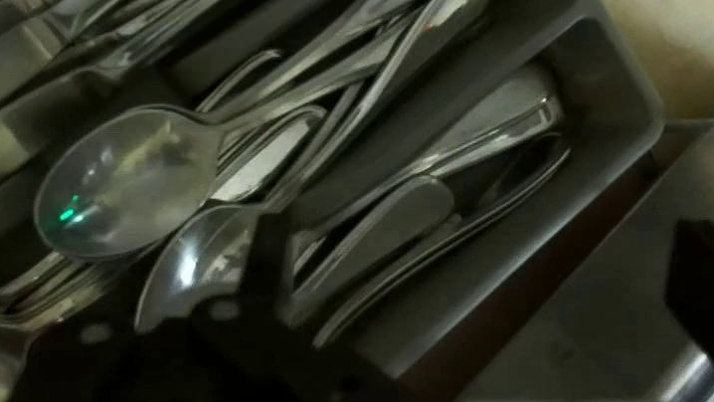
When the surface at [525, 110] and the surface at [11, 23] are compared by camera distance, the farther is the surface at [525, 110].
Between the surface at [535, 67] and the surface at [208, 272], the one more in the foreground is the surface at [208, 272].
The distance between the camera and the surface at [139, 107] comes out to 9.3 inches.
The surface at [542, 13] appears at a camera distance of 10.8 inches.
